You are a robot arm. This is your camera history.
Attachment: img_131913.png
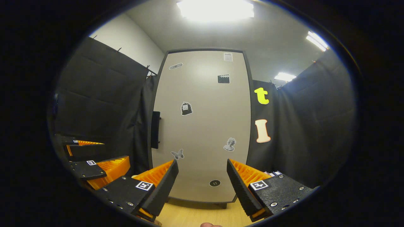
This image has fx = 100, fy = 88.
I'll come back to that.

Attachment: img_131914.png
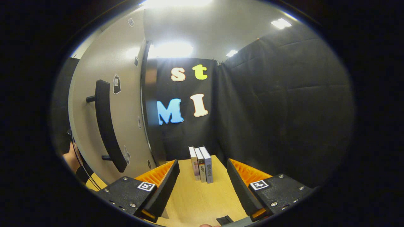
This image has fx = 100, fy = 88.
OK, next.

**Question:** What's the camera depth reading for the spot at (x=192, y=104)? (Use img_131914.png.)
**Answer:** 1104 mm

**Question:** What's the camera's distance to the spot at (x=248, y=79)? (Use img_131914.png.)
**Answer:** 788 mm

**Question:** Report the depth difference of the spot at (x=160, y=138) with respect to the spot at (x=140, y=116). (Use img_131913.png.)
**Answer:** -688 mm

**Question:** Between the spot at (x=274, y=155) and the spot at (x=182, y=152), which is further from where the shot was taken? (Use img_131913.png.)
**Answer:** the spot at (x=274, y=155)

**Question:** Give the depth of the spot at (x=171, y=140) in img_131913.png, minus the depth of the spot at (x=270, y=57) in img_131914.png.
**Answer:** -170 mm

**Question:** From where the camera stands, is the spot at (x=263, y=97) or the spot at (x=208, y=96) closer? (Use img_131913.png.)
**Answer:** the spot at (x=208, y=96)

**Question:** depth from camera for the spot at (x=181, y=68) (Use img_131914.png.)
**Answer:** 1207 mm

